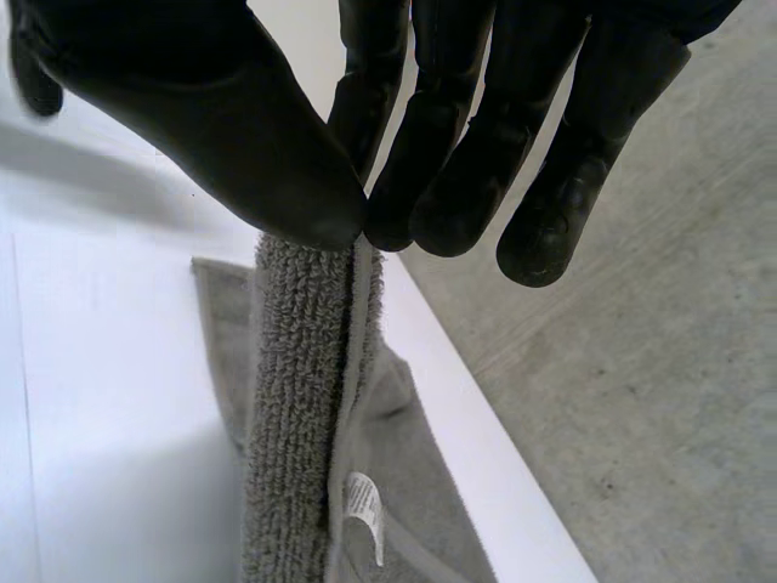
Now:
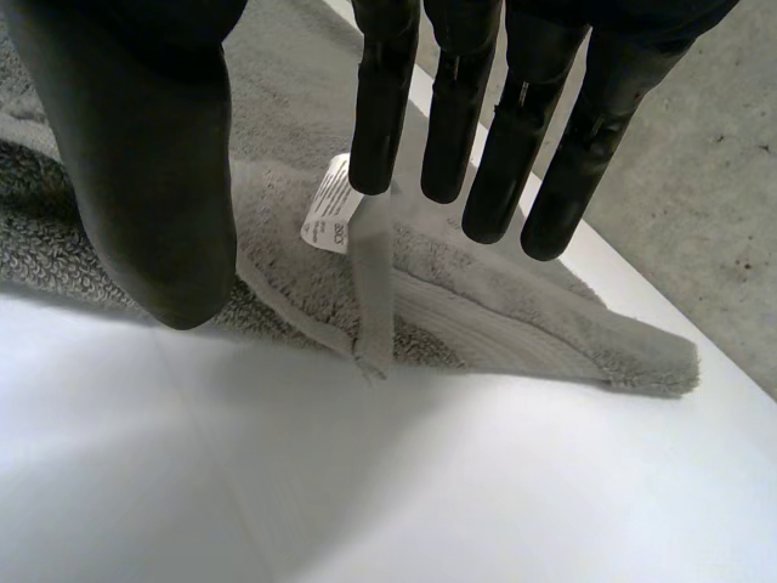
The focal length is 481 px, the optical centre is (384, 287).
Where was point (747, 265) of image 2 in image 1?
[609, 485]
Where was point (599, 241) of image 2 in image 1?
[498, 431]
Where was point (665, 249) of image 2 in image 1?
[551, 452]
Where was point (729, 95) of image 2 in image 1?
[611, 339]
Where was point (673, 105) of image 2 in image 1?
[571, 332]
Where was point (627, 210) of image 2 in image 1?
[526, 409]
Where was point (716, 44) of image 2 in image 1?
[606, 296]
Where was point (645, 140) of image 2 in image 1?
[547, 354]
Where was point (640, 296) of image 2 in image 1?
[519, 494]
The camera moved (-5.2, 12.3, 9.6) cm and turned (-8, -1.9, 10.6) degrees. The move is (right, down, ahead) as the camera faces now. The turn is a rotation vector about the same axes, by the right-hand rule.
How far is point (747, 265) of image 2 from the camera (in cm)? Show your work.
Same point in image 1: (609, 485)
Lens distortion: small
Without the rotation = (609, 485) rotated by (8, 1.9, -10.6) degrees = (645, 369)
Disparity in y = 369 - 265 = 104 px
Pixels from centre = 369 - 287 = 82 px
Depth = (focal length * move down - pixels from centre * move ahead) / disparity = (481 * 12.3 - 82 * 9.6) / 104 = (5916.3 - 787.2) / 104 = 5129.1 / 104 = 49.3 cm
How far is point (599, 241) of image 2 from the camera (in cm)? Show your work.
Same point in image 1: (498, 431)
Lens distortion: small
Without the rotation = (498, 431) rotated by (8, 1.9, -10.6) degrees = (530, 338)
Disparity in y = 338 - 241 = 97 px
Pixels from centre = 338 - 287 = 51 px
Depth = (focal length * move down - pixels from centre * move ahead) / disparity = (481 * 12.3 - 51 * 9.6) / 97 = (5916.3 - 489.6) / 97 = 5426.7 / 97 = 55.9 cm
